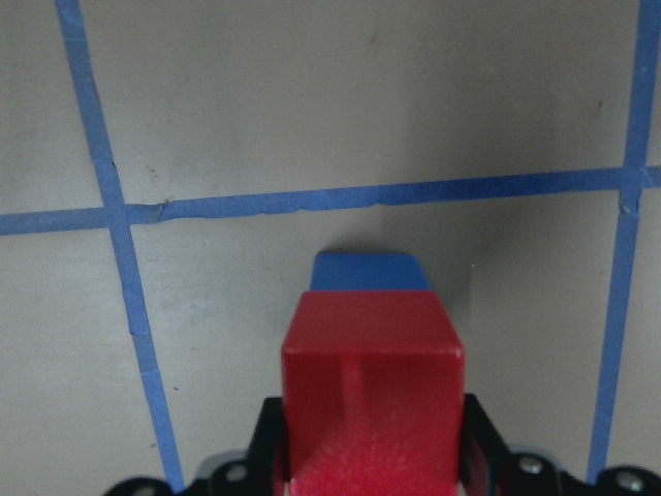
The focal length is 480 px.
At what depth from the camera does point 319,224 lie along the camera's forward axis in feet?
0.74

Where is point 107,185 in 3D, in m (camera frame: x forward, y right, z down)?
(0.221, -0.103, -0.029)

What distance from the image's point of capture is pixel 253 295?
0.24 metres

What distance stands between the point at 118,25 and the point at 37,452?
0.23 meters

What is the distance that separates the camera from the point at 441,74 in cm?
20.4

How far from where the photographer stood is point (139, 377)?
0.25m

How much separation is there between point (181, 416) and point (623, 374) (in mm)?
235

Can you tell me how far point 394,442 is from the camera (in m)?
0.14

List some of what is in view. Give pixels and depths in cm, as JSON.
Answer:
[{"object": "red block", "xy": [372, 393], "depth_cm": 13.9}]

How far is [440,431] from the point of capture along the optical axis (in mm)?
140

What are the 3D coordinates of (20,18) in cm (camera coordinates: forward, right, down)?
(19.9, -13.1, -9.6)

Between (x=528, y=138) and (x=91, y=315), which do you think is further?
(x=91, y=315)

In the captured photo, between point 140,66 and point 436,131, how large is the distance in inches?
5.13

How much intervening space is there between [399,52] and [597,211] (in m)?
0.12

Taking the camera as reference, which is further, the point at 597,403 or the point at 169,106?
the point at 597,403

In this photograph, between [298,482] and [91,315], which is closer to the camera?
[298,482]

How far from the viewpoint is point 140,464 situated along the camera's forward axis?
0.27m

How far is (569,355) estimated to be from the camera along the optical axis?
246mm
